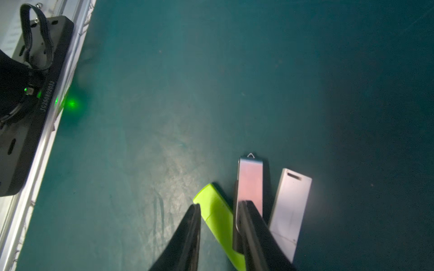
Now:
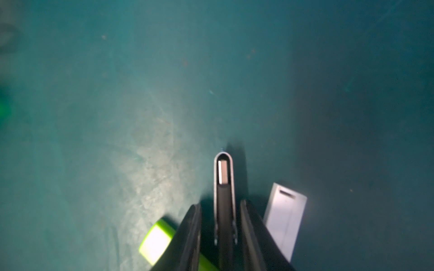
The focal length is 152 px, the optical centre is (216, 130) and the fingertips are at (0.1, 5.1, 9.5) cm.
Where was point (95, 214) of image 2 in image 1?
[147, 186]
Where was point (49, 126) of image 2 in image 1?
[117, 116]
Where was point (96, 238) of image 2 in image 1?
[147, 206]
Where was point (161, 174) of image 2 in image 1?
[200, 158]
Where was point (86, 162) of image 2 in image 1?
[142, 145]
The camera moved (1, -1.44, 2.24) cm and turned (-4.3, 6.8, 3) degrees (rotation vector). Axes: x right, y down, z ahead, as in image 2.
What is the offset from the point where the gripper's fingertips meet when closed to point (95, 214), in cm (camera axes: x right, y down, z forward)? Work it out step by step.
Same point in image 1: (147, 186)
Lens distortion: small
Without the rotation = (147, 186) rotated by (4.3, -6.8, -3) degrees = (129, 180)
Parallax in x = 129 - 95 = 34 px
Pixels from centre = 129 - 216 = -87 px
Depth = (focal length * move right - pixels from centre * move ahead) / parallax = (152 * 1 - (-87) * 2.24) / 34 = (152 - (-194.88)) / 34 = 346.88 / 34 = 10.2 cm
Right of the camera ≈ -8.1 cm
Down from the camera ≈ 5.3 cm
From the fingertips = (right, down, depth) - fingertips = (-8.1, 5.3, 10.2) - (0.1, 5.1, 9.5) = (-8.2, 0.2, 0.7) cm
Between the fingers? no
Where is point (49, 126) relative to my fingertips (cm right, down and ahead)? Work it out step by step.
Same point in image 1: (117, 116)
Lens distortion: small
Without the rotation = (117, 116) rotated by (4.3, -6.8, -3) degrees = (87, 109)
Parallax in x = 87 - 49 = 38 px
Pixels from centre = 87 - 216 = -129 px
Depth = (focal length * move right - pixels from centre * move ahead) / parallax = (152 * 1 - (-129) * 2.24) / 38 = (152 - (-288.96)) / 38 = 440.96 / 38 = 11.6 cm
Right of the camera = (x - centre x) * depth / focal length = (49 - 216) * 11.6 / 152 = -12.7 cm
Down from the camera = (y - centre y) * depth / focal length = (126 - 130) * 11.6 / 152 = -0.3 cm
From the fingertips = (right, down, depth) - fingertips = (-12.7, -0.3, 11.6) - (0.1, 5.1, 9.5) = (-12.8, -5.4, 2.1) cm
Between the fingers? no
